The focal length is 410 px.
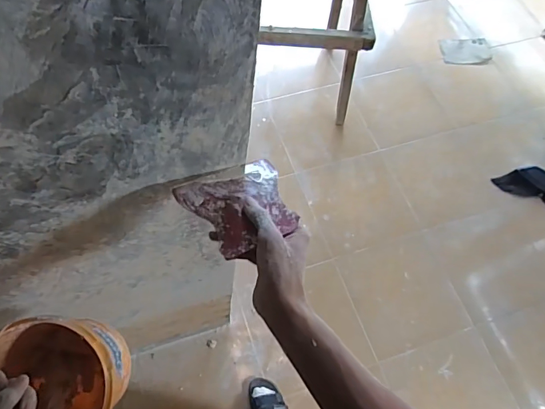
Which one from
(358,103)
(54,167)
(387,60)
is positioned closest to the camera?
(54,167)

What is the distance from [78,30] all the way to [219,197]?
227 millimetres

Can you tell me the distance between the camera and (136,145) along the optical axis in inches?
15.39

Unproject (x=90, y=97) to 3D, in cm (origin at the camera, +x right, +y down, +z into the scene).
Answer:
(-14.3, -8.4, 31.7)

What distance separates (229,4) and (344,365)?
32.4 cm

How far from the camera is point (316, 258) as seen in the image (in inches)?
64.09

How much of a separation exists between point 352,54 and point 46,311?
1.292 metres

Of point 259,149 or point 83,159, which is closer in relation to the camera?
point 83,159

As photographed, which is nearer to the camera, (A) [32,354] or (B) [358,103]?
(A) [32,354]

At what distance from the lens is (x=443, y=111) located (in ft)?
6.444

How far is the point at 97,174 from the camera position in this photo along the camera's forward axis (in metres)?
0.409

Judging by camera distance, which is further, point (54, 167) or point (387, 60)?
point (387, 60)

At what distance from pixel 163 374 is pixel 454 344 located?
103.5 centimetres

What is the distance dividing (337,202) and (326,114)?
41.9 cm

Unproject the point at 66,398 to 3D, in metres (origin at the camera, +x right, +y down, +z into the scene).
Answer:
(-0.260, 0.245, 0.503)

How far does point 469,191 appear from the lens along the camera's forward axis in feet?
5.983

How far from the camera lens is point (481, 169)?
184.0 centimetres

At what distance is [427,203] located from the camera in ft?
5.684

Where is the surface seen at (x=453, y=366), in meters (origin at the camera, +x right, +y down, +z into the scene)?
(0.634, 0.572, 1.510)

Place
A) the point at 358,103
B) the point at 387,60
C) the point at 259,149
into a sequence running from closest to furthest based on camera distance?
the point at 259,149 → the point at 358,103 → the point at 387,60

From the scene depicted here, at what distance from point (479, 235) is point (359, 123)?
0.710m

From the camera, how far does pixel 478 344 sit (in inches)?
61.14

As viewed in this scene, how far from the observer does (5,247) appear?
1.549 feet
